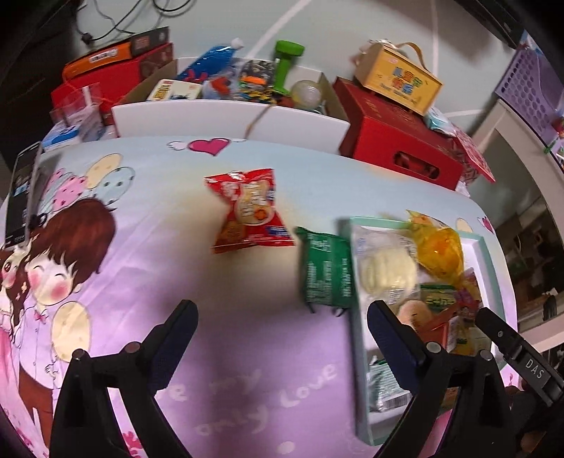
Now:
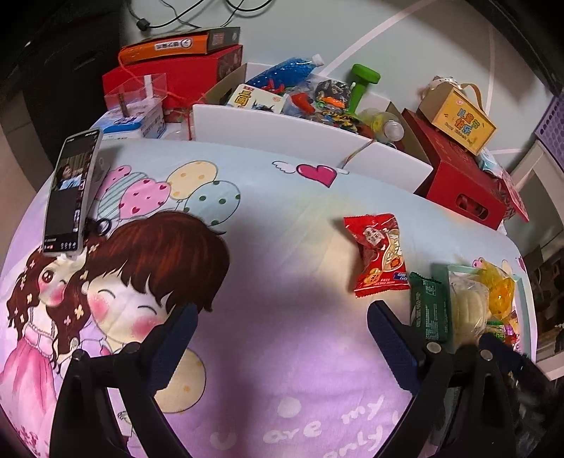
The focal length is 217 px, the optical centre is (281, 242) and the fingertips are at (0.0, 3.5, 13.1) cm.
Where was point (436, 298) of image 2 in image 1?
[331, 254]
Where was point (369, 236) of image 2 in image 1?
[224, 190]
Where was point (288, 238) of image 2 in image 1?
[163, 206]
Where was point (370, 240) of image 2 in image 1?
[226, 194]
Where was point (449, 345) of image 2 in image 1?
[356, 313]
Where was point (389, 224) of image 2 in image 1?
[261, 178]
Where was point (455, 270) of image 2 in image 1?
[367, 224]
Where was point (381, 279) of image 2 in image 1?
[250, 235]
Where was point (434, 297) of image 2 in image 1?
[327, 253]
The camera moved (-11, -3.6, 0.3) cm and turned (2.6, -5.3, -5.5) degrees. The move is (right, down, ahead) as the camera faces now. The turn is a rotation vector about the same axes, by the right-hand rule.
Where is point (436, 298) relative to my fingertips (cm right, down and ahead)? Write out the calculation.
Match in image 1: (331, 254)
Lens distortion: too large to triangulate
Estimated depth ≈ 18.9 cm
Right of the camera ≈ 17.3 cm
Down from the camera ≈ 6.2 cm
From the fingertips = (right, down, depth) - fingertips = (17.3, 6.2, 18.9) - (0.0, 3.5, 13.1) = (17.3, 2.7, 5.8) cm
Would closing now pinch that exact spot? no
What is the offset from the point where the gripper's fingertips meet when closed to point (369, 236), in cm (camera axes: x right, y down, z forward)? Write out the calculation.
Match in image 1: (224, 190)
Lens distortion: small
Corrected for the turn = (224, 190) rotated by (-2.6, 5.3, 5.5) degrees = (250, 197)
Shift in x = 250 - 369 = -119 px
Pixels from centre = 250 - 281 = -31 px
Depth = (focal length * move right - pixels from centre * move ahead) / shift = (217 * (-11) - (-31) * 0.3) / (-119) = (-2387 - (-9.3)) / (-119) = -2377.7 / (-119) = 20.0 cm
Right of the camera ≈ 8.6 cm
Down from the camera ≈ -0.5 cm
From the fingertips = (right, down, depth) - fingertips = (8.6, -0.5, 20.0) - (0.0, 3.5, 13.1) = (8.6, -4.0, 6.9) cm
Would closing now pinch that exact spot? no
